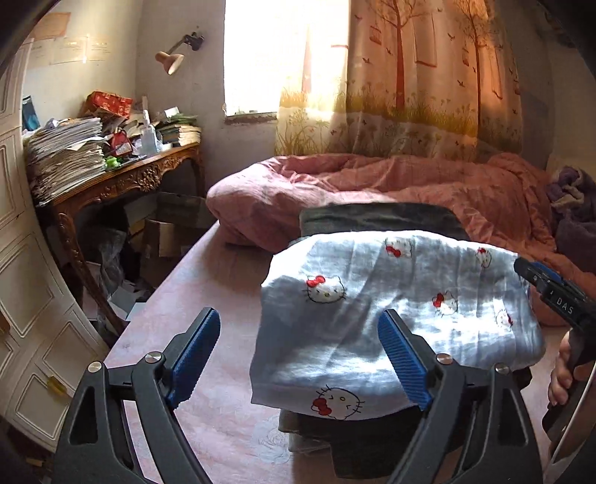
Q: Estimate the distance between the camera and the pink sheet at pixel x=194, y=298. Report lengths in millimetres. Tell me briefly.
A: Maybe 393 millimetres.
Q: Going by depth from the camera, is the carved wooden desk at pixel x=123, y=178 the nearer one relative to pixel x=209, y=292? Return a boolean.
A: False
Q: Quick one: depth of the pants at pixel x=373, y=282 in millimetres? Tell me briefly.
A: The pants at pixel x=373, y=282 sit about 170 millimetres away.
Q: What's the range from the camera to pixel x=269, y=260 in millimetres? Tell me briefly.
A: Depth: 493 millimetres.
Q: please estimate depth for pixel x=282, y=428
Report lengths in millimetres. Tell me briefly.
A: It's about 146 millimetres away.
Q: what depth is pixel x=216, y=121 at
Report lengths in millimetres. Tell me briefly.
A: 1053 millimetres or so.
